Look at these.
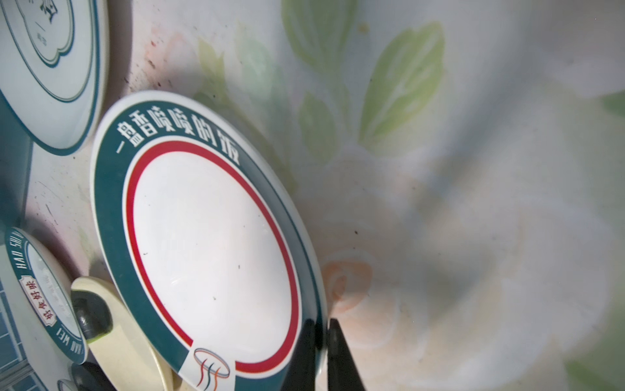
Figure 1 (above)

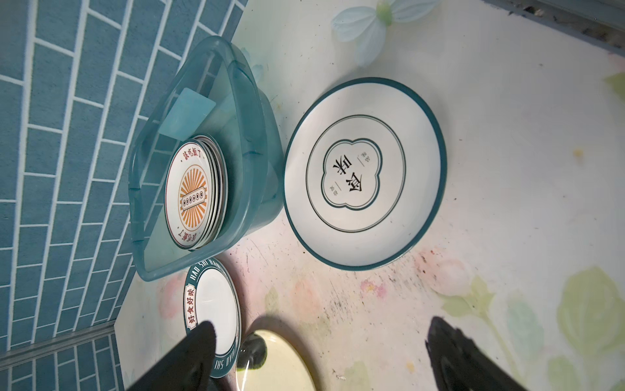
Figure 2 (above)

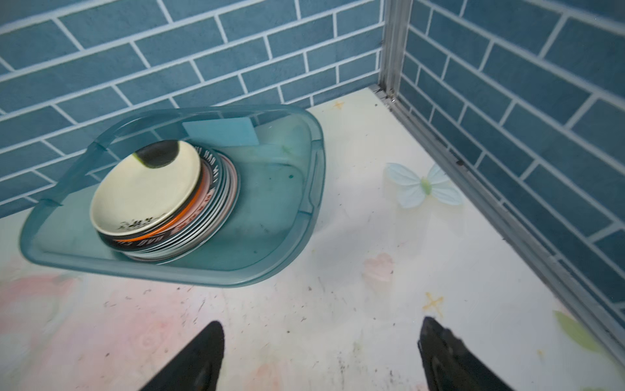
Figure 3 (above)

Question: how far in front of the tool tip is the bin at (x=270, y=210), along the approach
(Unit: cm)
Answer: Still 24cm.

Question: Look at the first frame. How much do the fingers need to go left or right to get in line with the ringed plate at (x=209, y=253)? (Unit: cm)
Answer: 7cm to the left, more or less.

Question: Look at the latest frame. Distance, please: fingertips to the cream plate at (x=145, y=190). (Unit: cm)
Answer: It measures 36cm.

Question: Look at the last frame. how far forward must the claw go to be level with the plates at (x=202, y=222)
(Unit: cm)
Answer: Around 19cm to go.

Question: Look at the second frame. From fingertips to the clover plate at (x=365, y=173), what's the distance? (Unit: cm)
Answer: Looks like 17cm.

